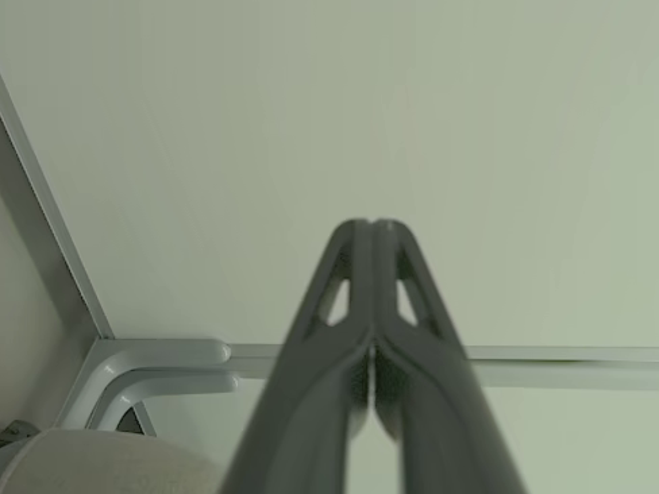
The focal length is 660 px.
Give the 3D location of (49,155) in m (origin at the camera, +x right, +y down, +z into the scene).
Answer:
(-0.314, -0.103, 0.747)

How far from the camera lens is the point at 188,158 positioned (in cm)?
73.4

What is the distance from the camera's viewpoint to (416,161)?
0.710 meters

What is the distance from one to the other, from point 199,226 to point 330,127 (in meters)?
0.206

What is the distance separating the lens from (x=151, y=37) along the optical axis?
0.655 m

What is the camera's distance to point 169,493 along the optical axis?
0.696m

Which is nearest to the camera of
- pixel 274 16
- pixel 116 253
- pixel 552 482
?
pixel 274 16

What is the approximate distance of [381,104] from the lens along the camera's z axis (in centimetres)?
67.5

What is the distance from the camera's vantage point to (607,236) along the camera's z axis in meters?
0.736

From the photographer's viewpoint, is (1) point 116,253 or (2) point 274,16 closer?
(2) point 274,16

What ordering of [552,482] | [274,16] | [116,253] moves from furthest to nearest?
[552,482]
[116,253]
[274,16]

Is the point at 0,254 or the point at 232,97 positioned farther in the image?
the point at 0,254

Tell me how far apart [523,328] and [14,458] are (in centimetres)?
62.4

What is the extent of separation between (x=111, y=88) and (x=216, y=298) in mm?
295

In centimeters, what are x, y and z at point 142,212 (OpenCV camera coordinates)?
(-21.9, -4.1, 78.1)

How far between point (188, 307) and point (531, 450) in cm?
53.2

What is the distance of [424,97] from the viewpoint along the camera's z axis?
66.6 centimetres

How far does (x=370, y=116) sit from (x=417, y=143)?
5.9cm

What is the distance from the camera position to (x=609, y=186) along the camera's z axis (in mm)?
698

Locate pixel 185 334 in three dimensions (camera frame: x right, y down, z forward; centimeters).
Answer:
(-19.3, 11.8, 89.5)

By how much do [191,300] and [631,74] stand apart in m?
0.579

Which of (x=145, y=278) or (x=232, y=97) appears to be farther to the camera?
(x=145, y=278)

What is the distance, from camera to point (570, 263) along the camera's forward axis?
2.514 feet
